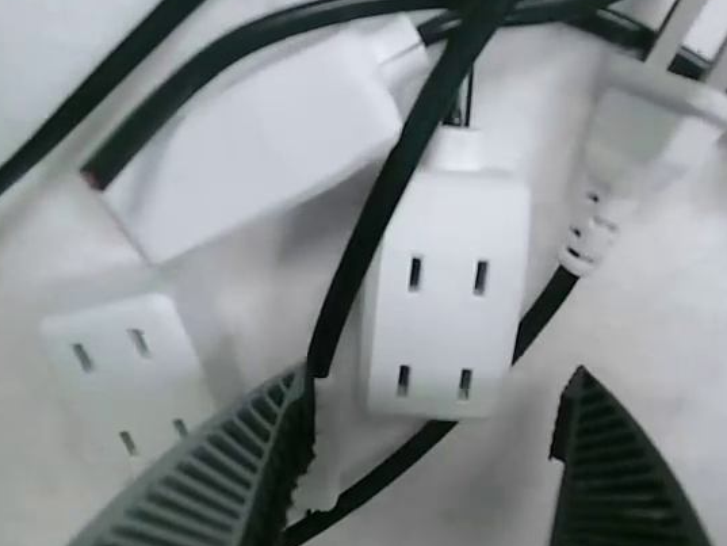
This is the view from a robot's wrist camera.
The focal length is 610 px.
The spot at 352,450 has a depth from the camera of 0.152 metres.
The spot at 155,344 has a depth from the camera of 0.116 metres.
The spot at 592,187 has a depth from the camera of 0.118 metres.
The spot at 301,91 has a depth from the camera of 0.090 metres.
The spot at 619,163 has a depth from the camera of 0.113 metres.
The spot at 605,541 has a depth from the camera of 0.088 metres.
